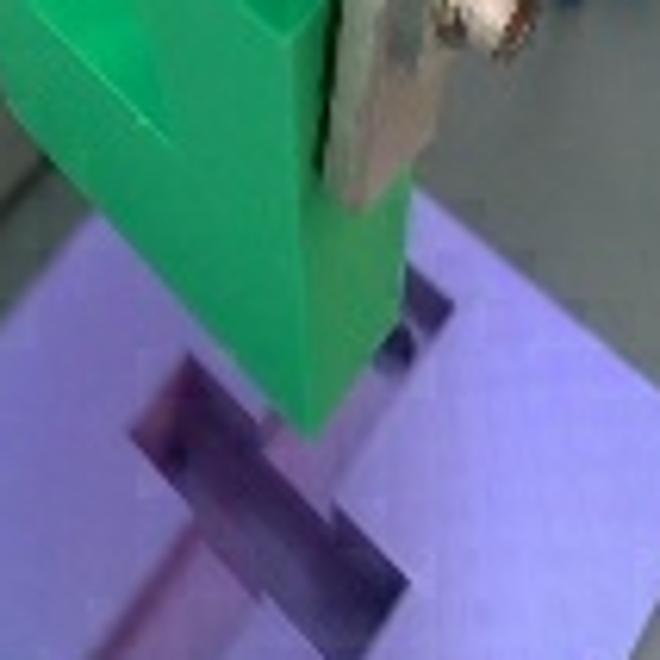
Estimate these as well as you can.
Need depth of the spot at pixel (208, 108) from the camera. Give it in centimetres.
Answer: 15.3 centimetres
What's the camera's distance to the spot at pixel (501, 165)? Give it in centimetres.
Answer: 46.1 centimetres
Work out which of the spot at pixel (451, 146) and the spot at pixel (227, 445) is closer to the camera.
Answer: the spot at pixel (227, 445)
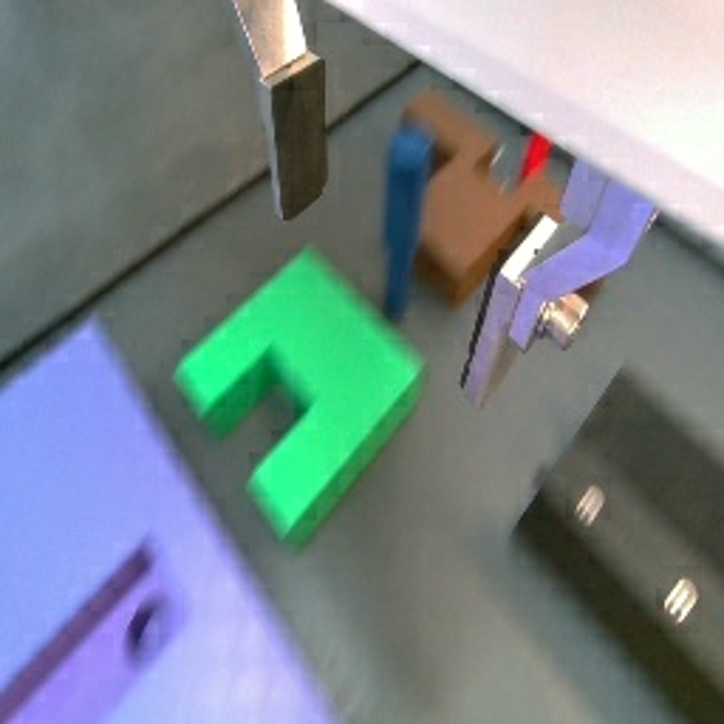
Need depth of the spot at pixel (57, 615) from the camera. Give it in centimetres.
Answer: 17.2 centimetres
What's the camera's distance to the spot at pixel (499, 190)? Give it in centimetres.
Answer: 31.3 centimetres
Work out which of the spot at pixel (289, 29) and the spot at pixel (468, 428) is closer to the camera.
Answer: the spot at pixel (289, 29)
